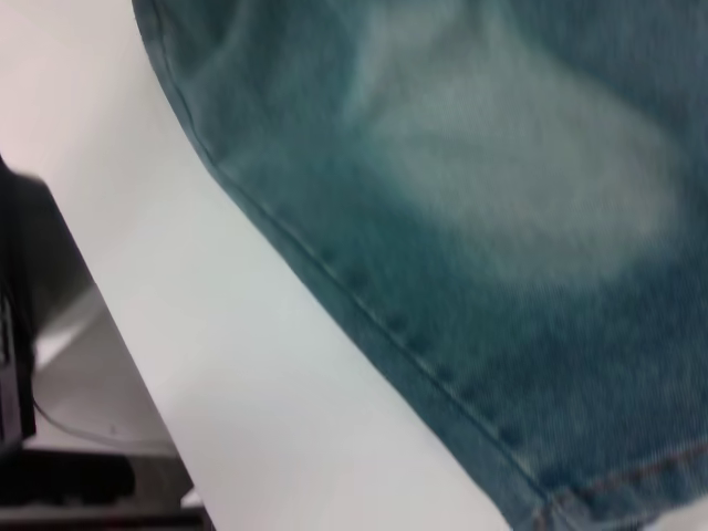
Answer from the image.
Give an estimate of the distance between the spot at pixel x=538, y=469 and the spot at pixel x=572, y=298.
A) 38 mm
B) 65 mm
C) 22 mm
B
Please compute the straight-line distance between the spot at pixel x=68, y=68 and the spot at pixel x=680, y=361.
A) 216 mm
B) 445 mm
B
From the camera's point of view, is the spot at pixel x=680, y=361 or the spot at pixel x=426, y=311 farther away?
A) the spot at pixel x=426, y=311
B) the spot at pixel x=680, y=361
A
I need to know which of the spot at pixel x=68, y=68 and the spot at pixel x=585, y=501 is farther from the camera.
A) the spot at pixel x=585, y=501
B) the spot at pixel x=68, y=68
B
